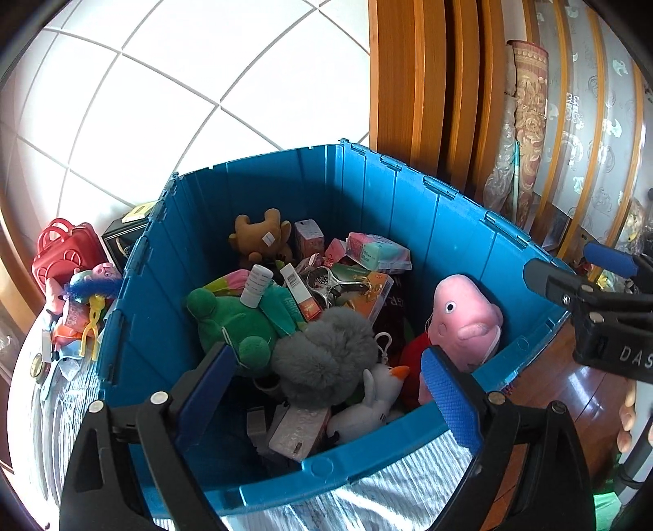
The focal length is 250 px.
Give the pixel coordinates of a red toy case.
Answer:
[65,253]

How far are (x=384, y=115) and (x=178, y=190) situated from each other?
557 millimetres

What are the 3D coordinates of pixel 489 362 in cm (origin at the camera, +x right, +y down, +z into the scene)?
(10.1, 5.3, 12.3)

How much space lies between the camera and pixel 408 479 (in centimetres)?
27.1

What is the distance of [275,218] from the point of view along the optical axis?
0.498m

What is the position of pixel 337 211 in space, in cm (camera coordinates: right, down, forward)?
(3.0, -16.4, 62.4)

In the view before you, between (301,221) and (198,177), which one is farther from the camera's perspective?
(301,221)

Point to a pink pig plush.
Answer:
[465,323]

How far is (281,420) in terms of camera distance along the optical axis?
10.23 inches

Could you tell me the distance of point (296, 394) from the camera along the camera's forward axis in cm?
25.7

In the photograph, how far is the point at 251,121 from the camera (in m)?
0.601

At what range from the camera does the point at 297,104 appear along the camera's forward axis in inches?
23.71

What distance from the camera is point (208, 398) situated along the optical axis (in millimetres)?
82

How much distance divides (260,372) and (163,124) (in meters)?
0.724

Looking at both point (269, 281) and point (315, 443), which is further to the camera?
point (269, 281)

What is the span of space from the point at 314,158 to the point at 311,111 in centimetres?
22.4

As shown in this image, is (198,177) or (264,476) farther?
(198,177)

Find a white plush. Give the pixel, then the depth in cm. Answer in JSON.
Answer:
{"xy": [380, 396], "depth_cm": 27.0}

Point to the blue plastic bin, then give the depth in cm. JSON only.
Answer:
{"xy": [367, 196], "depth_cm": 48.0}

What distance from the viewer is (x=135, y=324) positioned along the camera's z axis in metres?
0.157

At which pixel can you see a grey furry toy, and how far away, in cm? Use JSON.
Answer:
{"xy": [327, 351], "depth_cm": 27.0}

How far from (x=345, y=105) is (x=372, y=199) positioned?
406 millimetres

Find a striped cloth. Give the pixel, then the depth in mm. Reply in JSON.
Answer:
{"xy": [388, 486], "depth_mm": 266}
